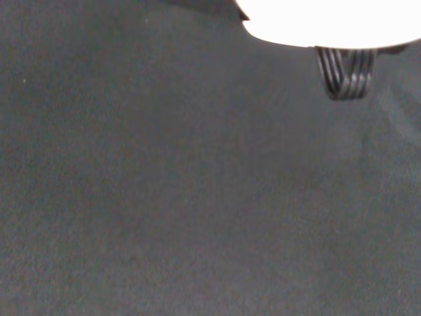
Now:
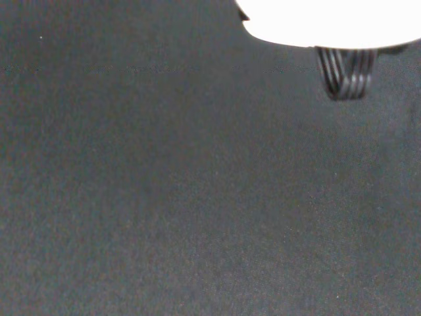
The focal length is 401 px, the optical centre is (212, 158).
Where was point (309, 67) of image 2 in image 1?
[269, 102]
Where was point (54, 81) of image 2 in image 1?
[35, 119]
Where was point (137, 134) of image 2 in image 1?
[112, 166]
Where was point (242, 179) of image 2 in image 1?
[210, 206]
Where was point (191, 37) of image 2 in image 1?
[162, 77]
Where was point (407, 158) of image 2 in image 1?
[362, 184]
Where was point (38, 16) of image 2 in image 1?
[22, 60]
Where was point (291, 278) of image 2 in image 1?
[257, 299]
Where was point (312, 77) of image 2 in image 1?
[273, 111]
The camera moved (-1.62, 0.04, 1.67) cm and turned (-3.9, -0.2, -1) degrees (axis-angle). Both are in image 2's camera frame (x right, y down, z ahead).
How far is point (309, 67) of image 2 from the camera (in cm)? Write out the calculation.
Match in image 1: (269, 102)
Lens distortion: small
Corrected for the turn = (269, 102) rotated by (3.9, 0.2, 1) degrees = (272, 75)
Parallax in x = 272 - 309 = -37 px
Pixels from centre = 272 - 212 = 60 px
Depth = (focal length * move right - pixels from centre * move ahead) / parallax = (401 * (-1.62) - 60 * 1.67) / (-37) = (-649.62 - 100.2) / (-37) = -749.82 / (-37) = 20.3 cm
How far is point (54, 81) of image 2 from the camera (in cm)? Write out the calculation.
Match in image 1: (35, 119)
Lens distortion: small
Corrected for the turn = (35, 119) rotated by (3.9, 0.2, 1) degrees = (36, 88)
Parallax in x = 36 - 54 = -18 px
Pixels from centre = 36 - 212 = -176 px
Depth = (focal length * move right - pixels from centre * move ahead) / parallax = (401 * (-1.62) - (-176) * 1.67) / (-18) = (-649.62 - (-293.92)) / (-18) = -355.7 / (-18) = 19.8 cm
